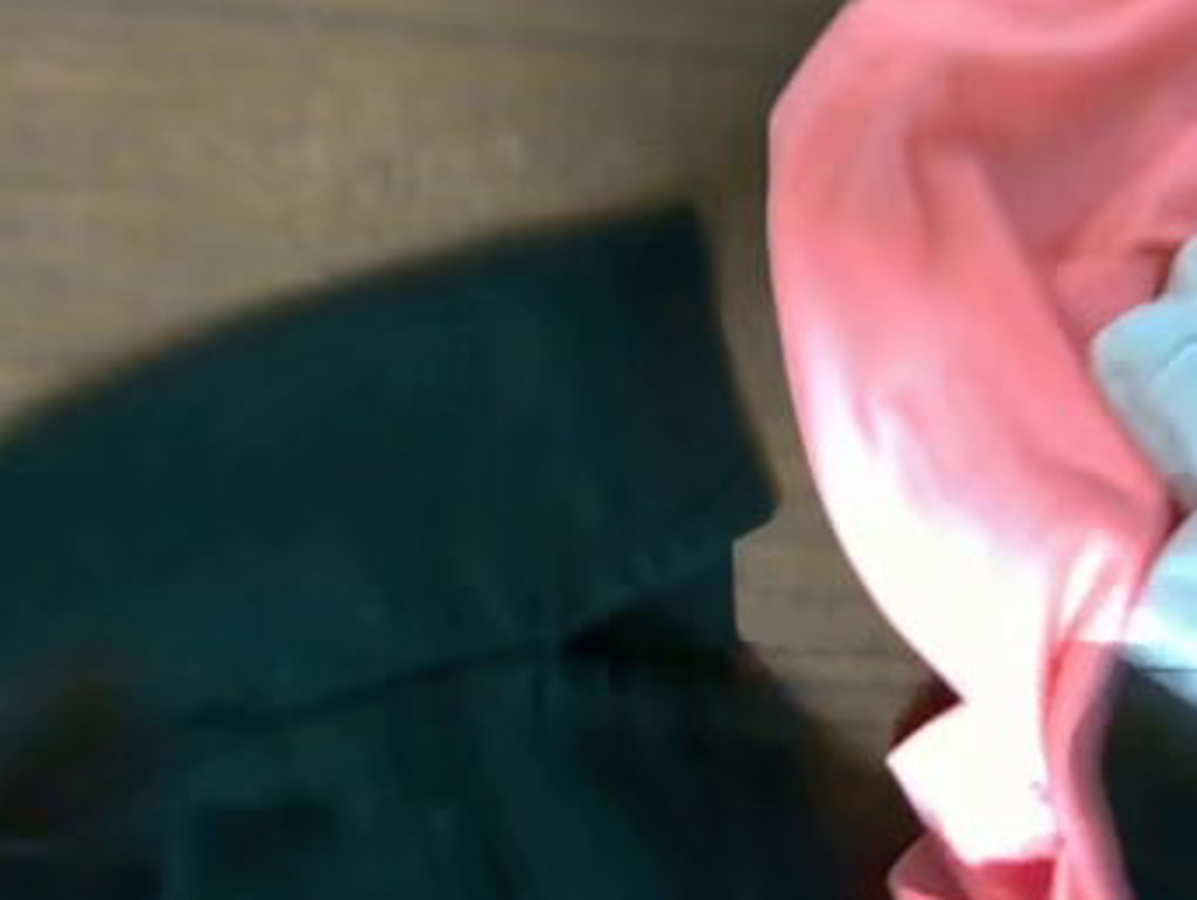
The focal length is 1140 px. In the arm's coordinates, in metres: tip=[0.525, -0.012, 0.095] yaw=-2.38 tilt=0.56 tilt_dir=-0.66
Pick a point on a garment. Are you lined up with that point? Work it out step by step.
Garment: pixel (1079, 85)
Spot straight below the gripper: (656, 592)
Gap right in the image: about 0.070 m
Gap up in the image: about 0.082 m
Image right, in the arm's axes = (cos(yaw), sin(yaw)) = (cos(-2.38), sin(-2.38)) = (-0.724, -0.690)
Image up, in the arm's axes = (-sin(yaw), cos(yaw)) = (0.690, -0.724)
Move = gap right * image right + gap up * image up = 0.070 * (-0.724, -0.690) + 0.082 * (0.690, -0.724) = (0.006, -0.108) m
New position = tip + move = (0.525, -0.012) + (0.006, -0.108) = (0.531, -0.120) m
Length of the move = sqrt(0.006^2 + (-0.108)^2) = 0.108 m
Lined up (within 0.02 m)? 0.108 >= 0.02, so no
